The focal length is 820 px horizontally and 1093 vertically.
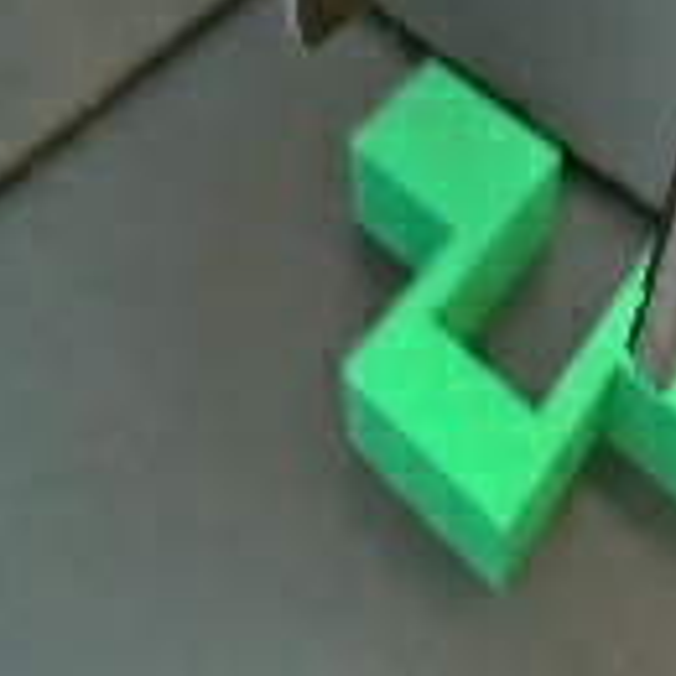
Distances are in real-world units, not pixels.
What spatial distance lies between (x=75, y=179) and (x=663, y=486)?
0.235m

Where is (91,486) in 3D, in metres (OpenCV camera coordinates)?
(-0.076, 0.035, 0.265)

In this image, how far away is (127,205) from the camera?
1.056ft

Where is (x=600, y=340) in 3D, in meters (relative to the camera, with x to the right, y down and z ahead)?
(0.079, 0.001, 0.237)

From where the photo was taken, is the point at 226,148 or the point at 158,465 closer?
the point at 158,465

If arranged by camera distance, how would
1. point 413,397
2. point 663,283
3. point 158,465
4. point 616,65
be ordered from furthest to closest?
point 616,65
point 158,465
point 413,397
point 663,283

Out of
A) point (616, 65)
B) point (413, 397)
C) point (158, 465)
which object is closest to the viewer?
point (413, 397)

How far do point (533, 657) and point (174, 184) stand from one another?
0.625 feet

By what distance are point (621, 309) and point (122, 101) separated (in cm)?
21.8

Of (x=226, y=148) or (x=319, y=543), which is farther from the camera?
(x=226, y=148)

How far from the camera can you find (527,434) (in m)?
0.225

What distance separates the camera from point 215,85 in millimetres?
350

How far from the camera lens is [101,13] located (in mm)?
342

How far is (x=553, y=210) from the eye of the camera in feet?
0.951

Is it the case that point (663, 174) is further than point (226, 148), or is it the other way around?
point (226, 148)

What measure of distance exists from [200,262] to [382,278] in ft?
0.220

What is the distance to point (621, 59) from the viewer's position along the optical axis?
295 mm

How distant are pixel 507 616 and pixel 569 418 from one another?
0.047 metres

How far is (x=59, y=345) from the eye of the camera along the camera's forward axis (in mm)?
292

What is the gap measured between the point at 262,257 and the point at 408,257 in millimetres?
54

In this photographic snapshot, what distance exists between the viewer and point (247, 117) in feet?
1.117

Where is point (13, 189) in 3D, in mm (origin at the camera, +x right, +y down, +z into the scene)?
(-125, -43, 330)

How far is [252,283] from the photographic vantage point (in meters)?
0.298
